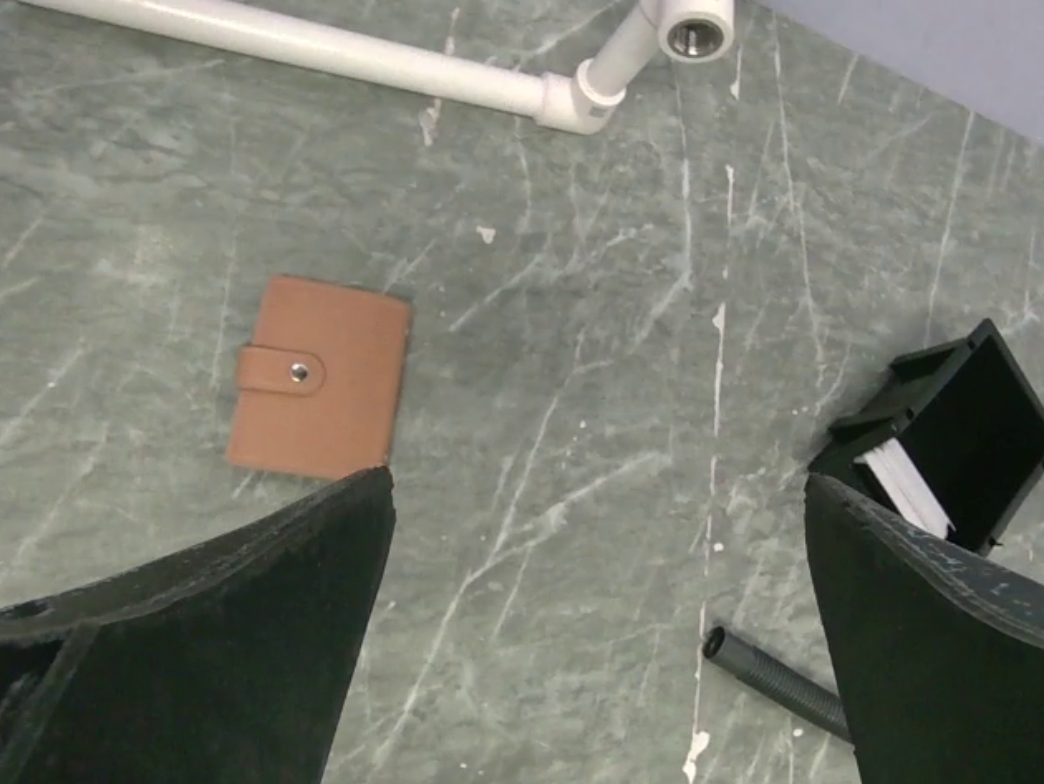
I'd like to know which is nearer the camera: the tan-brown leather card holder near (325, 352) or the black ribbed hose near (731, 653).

the tan-brown leather card holder

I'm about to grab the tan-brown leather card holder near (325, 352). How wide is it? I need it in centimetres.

about 8.2 centimetres

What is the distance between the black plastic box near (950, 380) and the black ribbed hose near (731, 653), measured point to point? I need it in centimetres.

about 24.4 centimetres

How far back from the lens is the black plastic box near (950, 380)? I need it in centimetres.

about 50.4 centimetres

